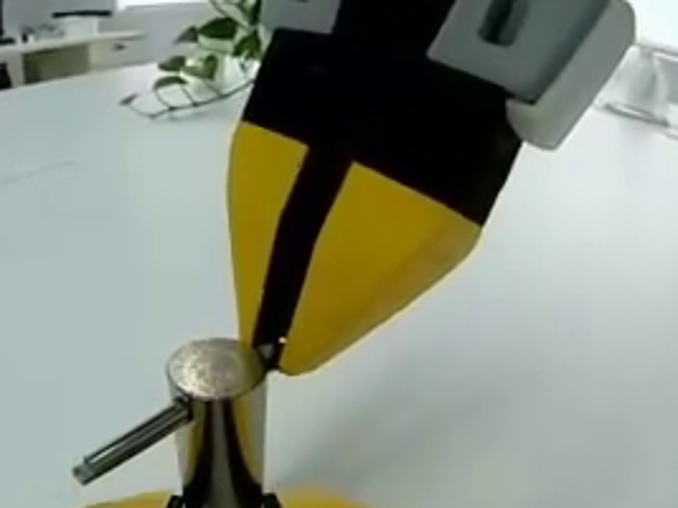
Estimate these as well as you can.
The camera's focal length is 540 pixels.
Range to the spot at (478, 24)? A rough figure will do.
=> ~3 inches
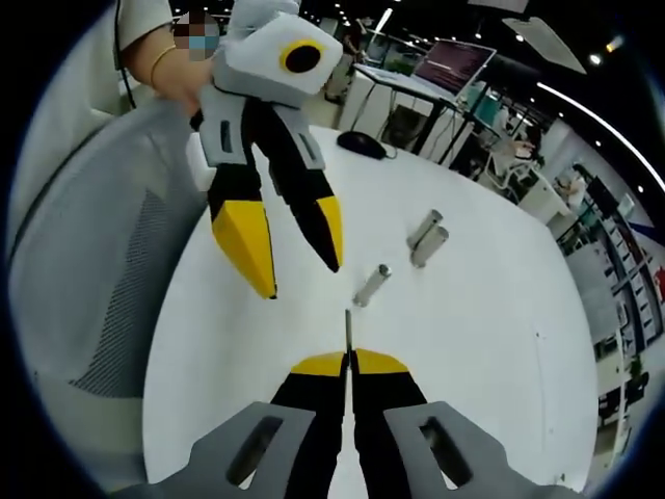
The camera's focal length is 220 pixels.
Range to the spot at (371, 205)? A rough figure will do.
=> ~13 inches
